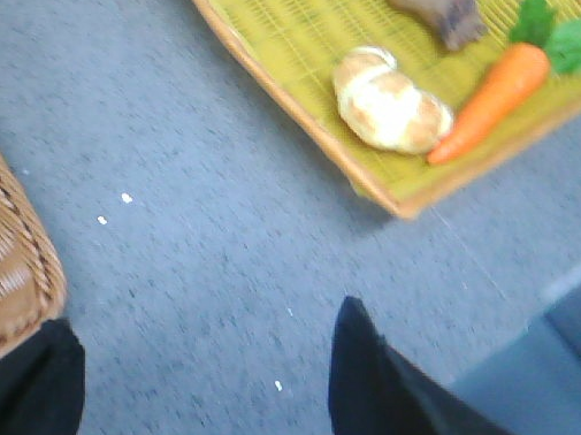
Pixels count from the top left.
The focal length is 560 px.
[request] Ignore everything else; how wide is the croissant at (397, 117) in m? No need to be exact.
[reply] 0.05
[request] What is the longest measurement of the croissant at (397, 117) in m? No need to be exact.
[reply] 0.09
